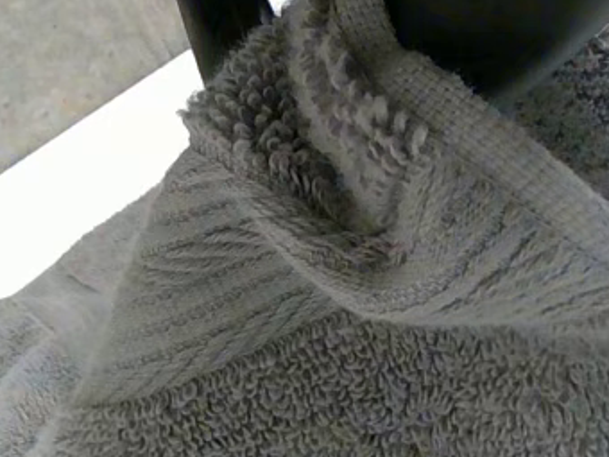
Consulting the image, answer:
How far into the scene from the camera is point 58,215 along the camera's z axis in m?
0.517

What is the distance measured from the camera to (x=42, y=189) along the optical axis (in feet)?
1.868

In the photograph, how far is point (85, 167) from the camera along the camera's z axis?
1.873ft

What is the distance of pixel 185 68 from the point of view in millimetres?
657

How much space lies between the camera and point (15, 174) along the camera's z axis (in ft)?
2.037

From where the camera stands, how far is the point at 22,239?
0.511m

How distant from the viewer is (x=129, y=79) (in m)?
0.681
